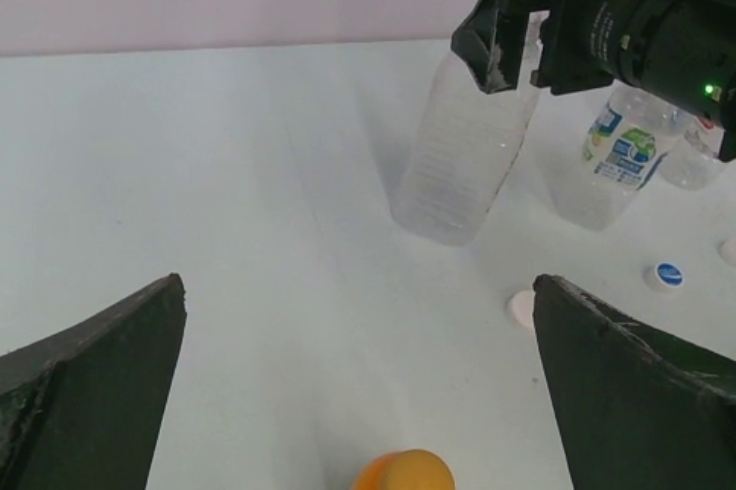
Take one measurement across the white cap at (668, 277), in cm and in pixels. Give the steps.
Physical size: about 3.4 cm
Endpoints: (645, 277), (683, 277)
Size in the image = 683 - 645 = 38 px
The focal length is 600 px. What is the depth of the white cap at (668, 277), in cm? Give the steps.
Depth = focal length * physical size / size in the image = 600 * 3.4 / 38 = 53.7 cm
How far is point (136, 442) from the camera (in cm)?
11.7
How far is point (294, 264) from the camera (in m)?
0.527
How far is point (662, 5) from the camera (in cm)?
29.5
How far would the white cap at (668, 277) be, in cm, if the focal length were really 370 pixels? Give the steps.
Depth = focal length * physical size / size in the image = 370 * 3.4 / 38 = 33.1 cm
